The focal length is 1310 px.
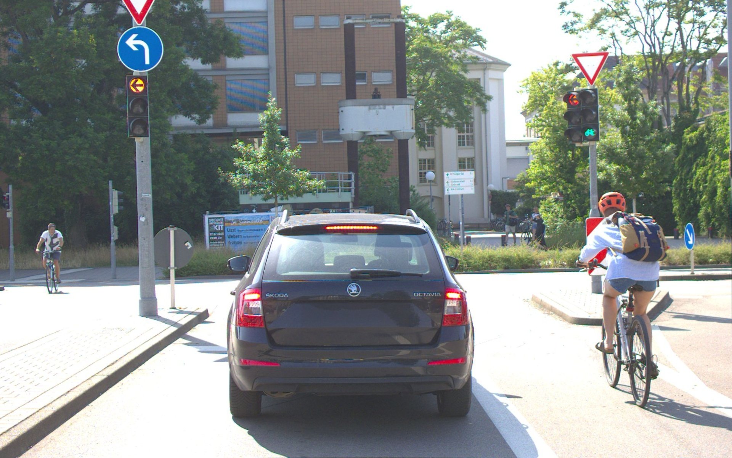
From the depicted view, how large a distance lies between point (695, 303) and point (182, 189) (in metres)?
40.5

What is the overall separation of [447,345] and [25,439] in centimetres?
271

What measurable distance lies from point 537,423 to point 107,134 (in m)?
47.5

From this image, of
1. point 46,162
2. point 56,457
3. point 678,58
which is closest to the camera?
point 56,457

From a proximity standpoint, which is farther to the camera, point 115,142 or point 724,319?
point 115,142

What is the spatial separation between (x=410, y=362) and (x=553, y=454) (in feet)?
3.59

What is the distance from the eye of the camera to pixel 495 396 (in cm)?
1066

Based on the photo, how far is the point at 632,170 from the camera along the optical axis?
138ft

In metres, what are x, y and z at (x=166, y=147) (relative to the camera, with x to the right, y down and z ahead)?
(-8.62, -3.34, 57.10)

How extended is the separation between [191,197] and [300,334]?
54.8 meters

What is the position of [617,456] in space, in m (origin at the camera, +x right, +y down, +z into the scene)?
(1.58, 1.44, 8.16)

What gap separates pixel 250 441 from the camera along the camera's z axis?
8.53m

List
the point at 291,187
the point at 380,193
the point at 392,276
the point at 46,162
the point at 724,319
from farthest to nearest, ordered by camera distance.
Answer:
1. the point at 380,193
2. the point at 46,162
3. the point at 291,187
4. the point at 724,319
5. the point at 392,276

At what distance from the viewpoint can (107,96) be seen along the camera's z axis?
56607 mm

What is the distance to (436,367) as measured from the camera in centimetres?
825

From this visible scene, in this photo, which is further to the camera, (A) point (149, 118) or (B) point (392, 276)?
(A) point (149, 118)

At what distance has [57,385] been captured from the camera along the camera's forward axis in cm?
1056

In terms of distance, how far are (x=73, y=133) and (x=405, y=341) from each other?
1926 inches

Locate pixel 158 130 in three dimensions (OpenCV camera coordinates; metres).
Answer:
(-8.74, -3.97, 55.56)

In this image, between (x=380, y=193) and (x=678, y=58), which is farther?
(x=678, y=58)

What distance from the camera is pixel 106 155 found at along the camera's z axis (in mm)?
54490

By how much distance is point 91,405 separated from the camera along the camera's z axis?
32.1 ft

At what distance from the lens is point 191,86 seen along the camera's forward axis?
62202 mm
